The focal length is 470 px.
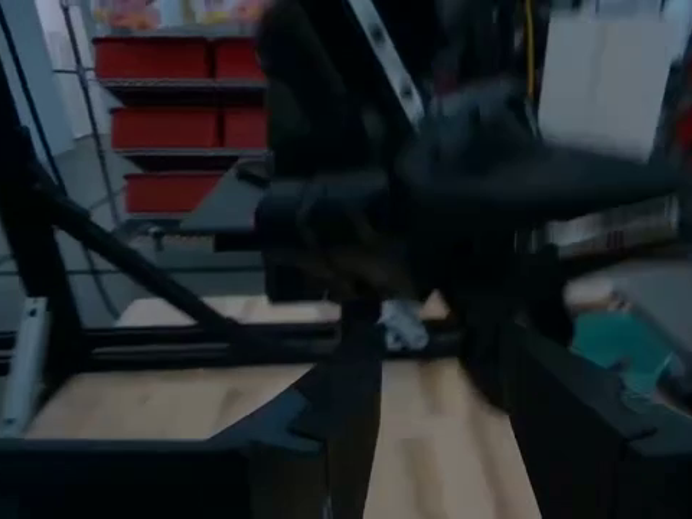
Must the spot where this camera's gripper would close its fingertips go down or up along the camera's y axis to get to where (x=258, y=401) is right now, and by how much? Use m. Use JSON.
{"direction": "down", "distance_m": 0.143}

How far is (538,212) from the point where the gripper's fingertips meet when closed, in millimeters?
53

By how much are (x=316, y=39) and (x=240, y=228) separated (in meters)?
0.77

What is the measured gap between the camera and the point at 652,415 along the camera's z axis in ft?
0.20

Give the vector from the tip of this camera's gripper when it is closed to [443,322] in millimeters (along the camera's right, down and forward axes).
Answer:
(115, 69, 539)

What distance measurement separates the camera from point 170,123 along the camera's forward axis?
8.081 ft

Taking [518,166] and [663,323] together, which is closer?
[518,166]

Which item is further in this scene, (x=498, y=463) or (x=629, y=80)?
(x=629, y=80)

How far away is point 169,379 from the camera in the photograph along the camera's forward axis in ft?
1.93

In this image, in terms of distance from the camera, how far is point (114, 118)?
2472 millimetres

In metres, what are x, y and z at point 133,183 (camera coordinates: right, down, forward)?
(-1.110, -0.397, 2.577)

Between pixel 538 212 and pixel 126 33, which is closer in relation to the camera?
pixel 538 212

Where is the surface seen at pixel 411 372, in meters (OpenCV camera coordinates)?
(0.082, 0.141, 0.578)

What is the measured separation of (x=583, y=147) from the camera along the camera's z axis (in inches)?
5.19

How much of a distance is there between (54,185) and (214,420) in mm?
304

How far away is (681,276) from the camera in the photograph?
8.429 ft

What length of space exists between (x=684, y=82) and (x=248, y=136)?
9.025 feet

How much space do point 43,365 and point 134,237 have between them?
2.66 metres

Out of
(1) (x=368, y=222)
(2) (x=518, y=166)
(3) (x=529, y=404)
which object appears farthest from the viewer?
(1) (x=368, y=222)

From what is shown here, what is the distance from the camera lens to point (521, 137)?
0.15 meters

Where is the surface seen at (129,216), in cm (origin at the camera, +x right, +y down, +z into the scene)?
(-115.4, -22.7, 262.6)

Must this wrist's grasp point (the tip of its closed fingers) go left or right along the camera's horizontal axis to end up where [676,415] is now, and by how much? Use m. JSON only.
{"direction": "right", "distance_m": 0.024}

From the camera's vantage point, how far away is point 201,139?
2.47m

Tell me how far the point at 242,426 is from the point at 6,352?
27.45 inches

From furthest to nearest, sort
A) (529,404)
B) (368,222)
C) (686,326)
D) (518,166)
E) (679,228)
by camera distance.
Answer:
(686,326)
(368,222)
(518,166)
(679,228)
(529,404)

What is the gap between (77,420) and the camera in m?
0.53

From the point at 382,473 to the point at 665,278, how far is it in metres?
2.77
